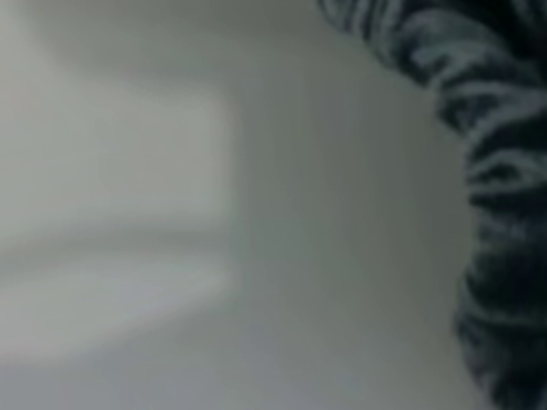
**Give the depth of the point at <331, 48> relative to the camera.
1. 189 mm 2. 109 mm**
1

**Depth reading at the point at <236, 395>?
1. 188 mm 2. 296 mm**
1

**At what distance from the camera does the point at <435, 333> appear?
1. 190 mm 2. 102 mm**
1

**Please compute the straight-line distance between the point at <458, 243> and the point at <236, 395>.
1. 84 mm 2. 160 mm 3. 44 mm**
3

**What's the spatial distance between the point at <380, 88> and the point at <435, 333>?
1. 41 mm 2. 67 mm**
1

